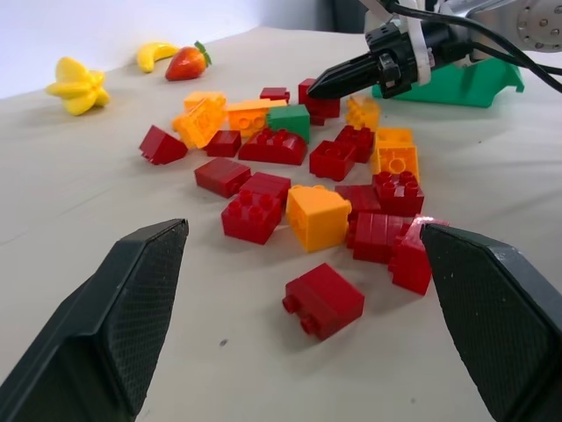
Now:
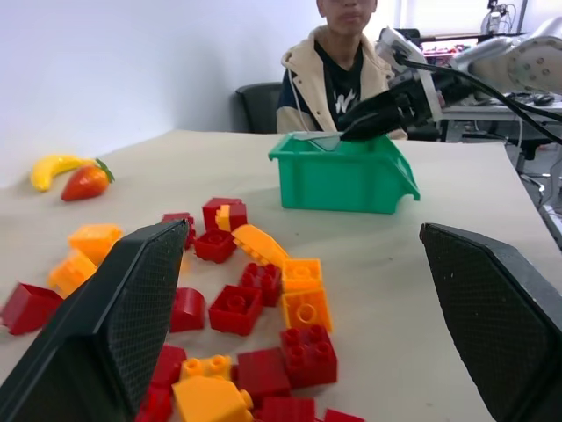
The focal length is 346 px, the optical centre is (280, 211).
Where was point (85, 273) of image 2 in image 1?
[204, 120]
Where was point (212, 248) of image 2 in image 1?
[307, 117]
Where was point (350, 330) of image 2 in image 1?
[435, 185]
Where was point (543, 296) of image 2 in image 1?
on the gripper
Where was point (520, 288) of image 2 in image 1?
on the gripper
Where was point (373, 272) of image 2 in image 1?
[462, 148]
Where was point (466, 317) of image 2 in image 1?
on the gripper
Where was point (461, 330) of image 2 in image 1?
on the gripper
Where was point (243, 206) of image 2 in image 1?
hidden
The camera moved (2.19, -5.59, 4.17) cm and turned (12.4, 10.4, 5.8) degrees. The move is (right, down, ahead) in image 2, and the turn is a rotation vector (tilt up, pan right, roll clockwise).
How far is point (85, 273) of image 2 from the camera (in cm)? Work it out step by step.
Same point in image 1: (204, 120)
Lens distortion: small
Without the rotation = (204, 120) rotated by (-12.4, -10.4, -5.8) degrees = (133, 205)
Parallax in y = 205 − 273 = -68 px
Pixels from centre = 205 − 211 = -6 px
Depth = (focal length × move down − pixels from centre × move ahead) ÷ parallax = (346 × (-5.59) − (-6) × 4.17) ÷ (-68) = (-1934.14 − (-25.02)) ÷ (-68) = -1909.12 ÷ (-68) = 28.1 cm
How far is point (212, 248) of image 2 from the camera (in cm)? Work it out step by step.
Same point in image 1: (307, 117)
Lens distortion: small
Without the rotation = (307, 117) rotated by (-12.4, -10.4, -5.8) degrees = (238, 195)
Parallax in y = 195 − 248 = -53 px
Pixels from centre = 195 − 211 = -16 px
Depth = (focal length × move down − pixels from centre × move ahead) ÷ parallax = (346 × (-5.59) − (-16) × 4.17) ÷ (-53) = (-1934.14 − (-66.72)) ÷ (-53) = -1867.42 ÷ (-53) = 35.2 cm
